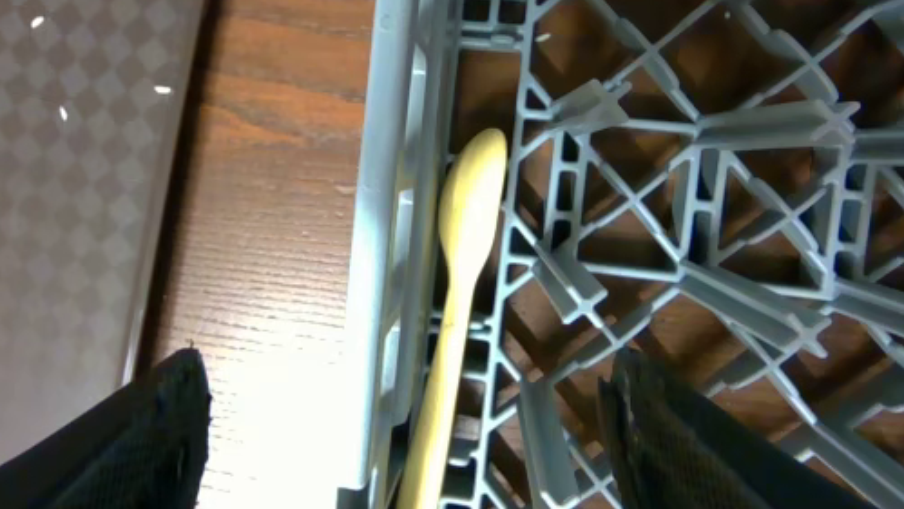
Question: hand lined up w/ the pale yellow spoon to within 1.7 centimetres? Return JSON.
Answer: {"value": false}

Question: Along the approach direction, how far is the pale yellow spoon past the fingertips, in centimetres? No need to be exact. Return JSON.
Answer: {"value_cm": 12}

